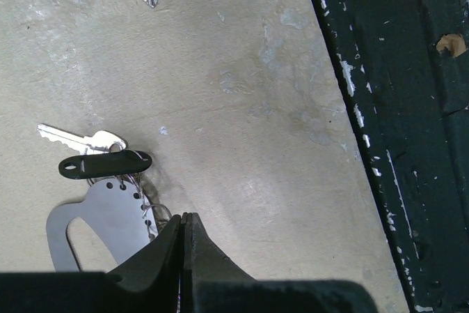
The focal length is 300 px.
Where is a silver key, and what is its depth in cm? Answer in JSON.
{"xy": [96, 144], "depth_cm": 17.4}
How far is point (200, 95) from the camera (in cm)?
16.3
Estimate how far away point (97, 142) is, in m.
0.174
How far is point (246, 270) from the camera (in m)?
0.201
